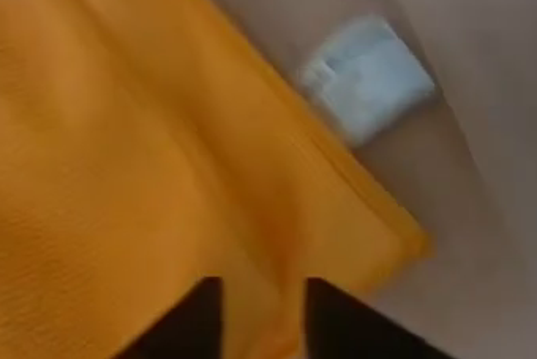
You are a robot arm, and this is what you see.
- TCP to the orange towel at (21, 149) along tool axis (inches): 1.3
- the orange towel left/right of gripper: left
- gripper line to the orange towel, vertical (wrist cam) (inches; positive means up): 1.1
